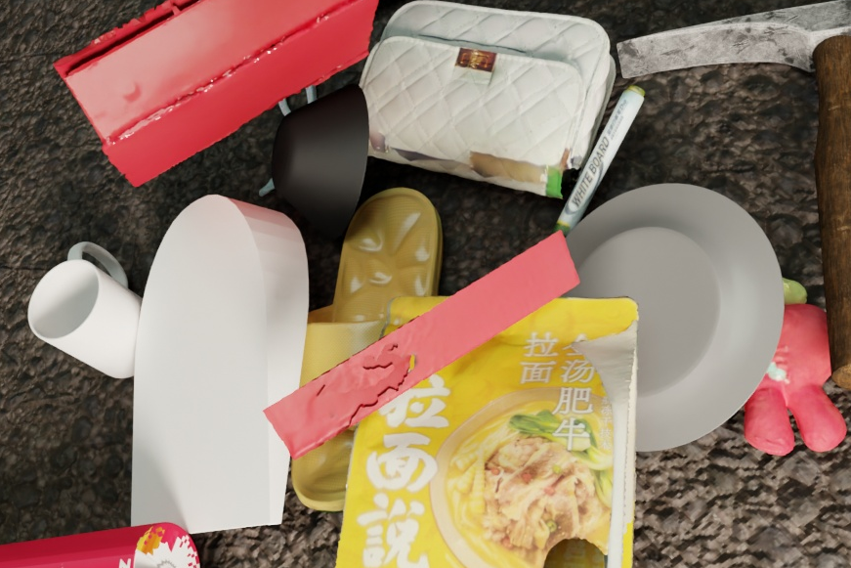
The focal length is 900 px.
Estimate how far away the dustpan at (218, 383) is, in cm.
69.7
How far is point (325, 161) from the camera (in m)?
0.69
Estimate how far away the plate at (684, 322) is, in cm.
58.6
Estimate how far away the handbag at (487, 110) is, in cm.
70.6
